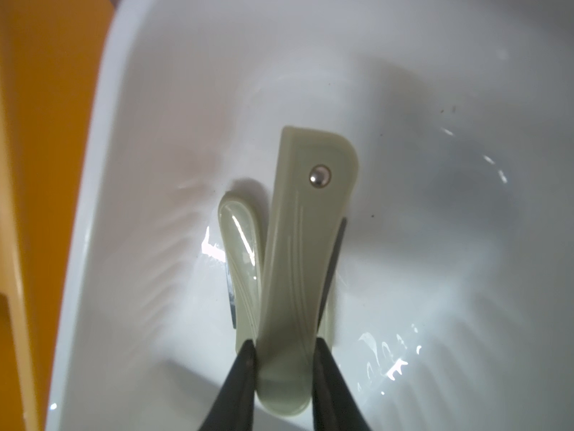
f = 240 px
Estimate the camera's range to the surface at [198, 378]. Answer in a sentence.
The depth is 6.5 inches.
Distance of the surface at [26, 393] from the lens? Tell me briefly.
Roughly 3.6 inches.
Work out whether the surface at [525, 150] or the surface at [359, 347] is the more distant one. Answer in a sentence.
The surface at [359, 347] lies farther out.
How far away does the surface at [409, 99] sit from the point where this was shot? Answer in a sentence.
That's 4.1 inches.
